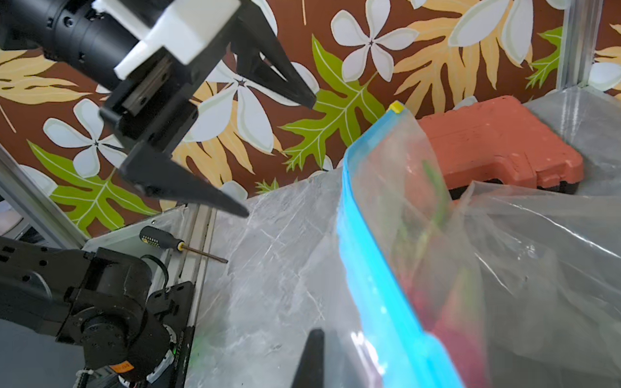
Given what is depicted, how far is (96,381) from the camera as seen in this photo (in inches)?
17.68

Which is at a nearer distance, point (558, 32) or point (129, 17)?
point (129, 17)

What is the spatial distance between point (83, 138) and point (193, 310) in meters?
0.344

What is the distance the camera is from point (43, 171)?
604mm

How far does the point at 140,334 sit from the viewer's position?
389 millimetres

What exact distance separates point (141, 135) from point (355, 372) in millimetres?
193

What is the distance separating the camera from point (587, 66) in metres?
0.574

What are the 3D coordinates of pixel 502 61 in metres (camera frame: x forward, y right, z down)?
(0.587, 0.365, -0.234)

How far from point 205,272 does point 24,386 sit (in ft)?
0.847

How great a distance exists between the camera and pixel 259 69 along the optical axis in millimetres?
267

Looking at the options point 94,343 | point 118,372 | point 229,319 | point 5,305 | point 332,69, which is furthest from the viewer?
point 332,69

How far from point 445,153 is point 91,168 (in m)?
0.613

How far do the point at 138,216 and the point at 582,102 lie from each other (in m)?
0.851

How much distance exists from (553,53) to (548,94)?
0.262ft

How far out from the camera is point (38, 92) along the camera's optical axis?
1.711 ft

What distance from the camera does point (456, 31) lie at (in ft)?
1.781

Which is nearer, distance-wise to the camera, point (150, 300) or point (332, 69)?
point (150, 300)

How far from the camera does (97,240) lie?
0.695m

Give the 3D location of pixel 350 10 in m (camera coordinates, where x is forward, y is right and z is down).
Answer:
(0.504, 0.065, -0.278)

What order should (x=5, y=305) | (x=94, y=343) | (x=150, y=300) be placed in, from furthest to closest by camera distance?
(x=150, y=300)
(x=94, y=343)
(x=5, y=305)

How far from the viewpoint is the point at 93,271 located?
1.179 ft

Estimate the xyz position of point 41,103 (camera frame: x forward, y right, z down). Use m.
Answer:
(0.533, -0.431, -0.138)

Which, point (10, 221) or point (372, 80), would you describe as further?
point (10, 221)
